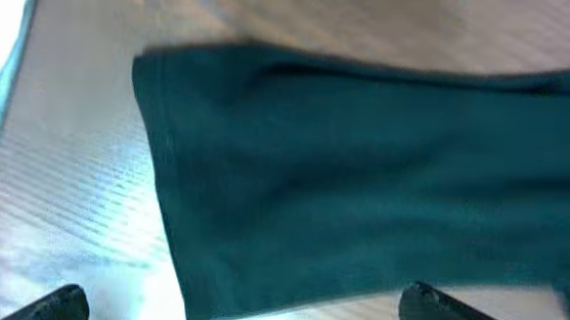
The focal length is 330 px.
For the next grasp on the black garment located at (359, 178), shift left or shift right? Right, no doubt.
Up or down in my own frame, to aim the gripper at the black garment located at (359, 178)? You'd move down.
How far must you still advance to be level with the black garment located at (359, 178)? Around 0.148 meters forward.
